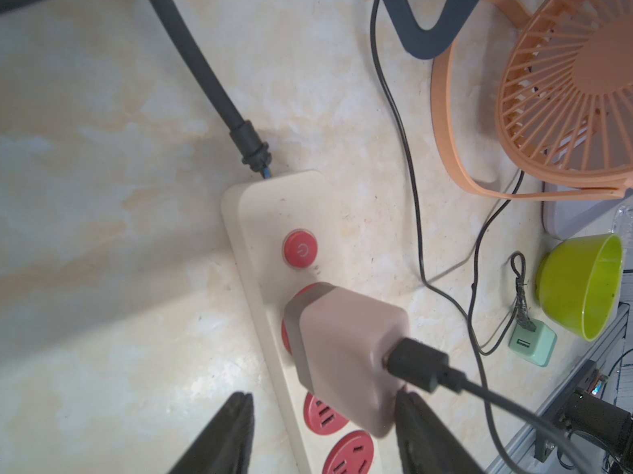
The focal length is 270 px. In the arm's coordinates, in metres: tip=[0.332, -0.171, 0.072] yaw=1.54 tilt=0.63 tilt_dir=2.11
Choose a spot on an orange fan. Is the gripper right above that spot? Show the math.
Orange fan: pixel (595, 109)
Going straight down, the gripper lands at: (278, 355)
Error right in the picture ≈ 0.177 m
Error up in the picture ≈ 0.111 m
Picture right, in the arm's axes = (cos(yaw), sin(yaw)) = (cos(1.54), sin(1.54)) = (0.031, 1.000)
Picture up, in the arm's axes = (-sin(yaw), cos(yaw)) = (-1.000, 0.031)
Move = error right × picture right + error up × picture up = 0.177 × (0.031, 1.000) + 0.111 × (-1.000, 0.031) = (-0.106, 0.180) m
Target = tip + move = (0.332, -0.171) + (-0.106, 0.180) = (0.226, 0.009) m
Length of the move = √((-0.106)² + 0.180²) = 0.209 m
Lined up (within 0.02 m)? 0.209 ≥ 0.02, so no
